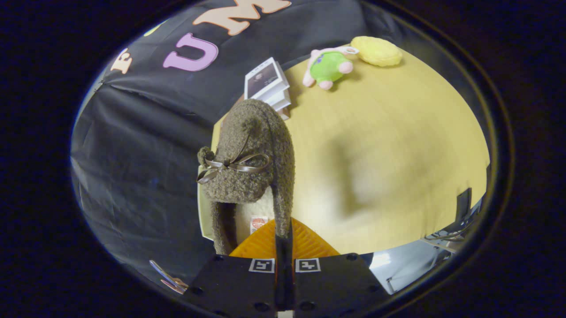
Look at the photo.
[INFO] less depth (the spot at (181, 206) vs the spot at (272, 82)): spot at (272, 82)
[INFO] lens-to-spot at (349, 172) distance (meters): 0.31
[INFO] the wooden table at (398, 145) depth (meters): 0.25
